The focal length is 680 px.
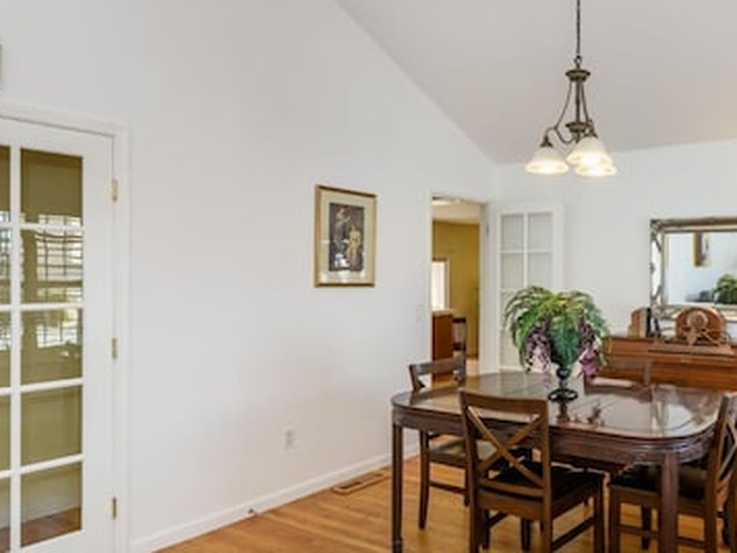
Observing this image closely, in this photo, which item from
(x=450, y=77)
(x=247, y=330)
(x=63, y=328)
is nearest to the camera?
(x=63, y=328)

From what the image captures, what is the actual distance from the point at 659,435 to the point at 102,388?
8.16 feet

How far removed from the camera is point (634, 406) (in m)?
3.03

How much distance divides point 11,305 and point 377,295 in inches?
93.1

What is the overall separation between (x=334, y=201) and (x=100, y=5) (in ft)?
5.65

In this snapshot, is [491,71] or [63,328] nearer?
[63,328]

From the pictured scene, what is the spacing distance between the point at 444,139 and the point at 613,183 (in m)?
1.38

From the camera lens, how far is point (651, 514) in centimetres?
344

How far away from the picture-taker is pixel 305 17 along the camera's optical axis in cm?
430

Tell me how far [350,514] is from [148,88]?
2.53 meters

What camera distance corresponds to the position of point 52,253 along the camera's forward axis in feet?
10.6

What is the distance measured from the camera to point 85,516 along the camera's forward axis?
132 inches

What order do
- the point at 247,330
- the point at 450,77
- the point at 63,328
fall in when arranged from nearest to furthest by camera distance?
1. the point at 63,328
2. the point at 247,330
3. the point at 450,77

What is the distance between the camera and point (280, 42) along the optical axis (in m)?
4.15

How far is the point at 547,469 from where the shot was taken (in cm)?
267

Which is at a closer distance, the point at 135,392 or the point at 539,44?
the point at 135,392

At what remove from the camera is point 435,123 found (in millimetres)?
5283

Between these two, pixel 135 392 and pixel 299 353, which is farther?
pixel 299 353

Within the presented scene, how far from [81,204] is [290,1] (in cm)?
183

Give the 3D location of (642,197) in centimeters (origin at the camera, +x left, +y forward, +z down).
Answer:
(-211, 504, -61)

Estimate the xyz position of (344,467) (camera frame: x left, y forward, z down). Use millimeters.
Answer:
(142, 4619, 1263)

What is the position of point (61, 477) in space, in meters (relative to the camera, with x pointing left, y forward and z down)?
(1.36, 3.29, 0.90)

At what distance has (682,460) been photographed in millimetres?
2492
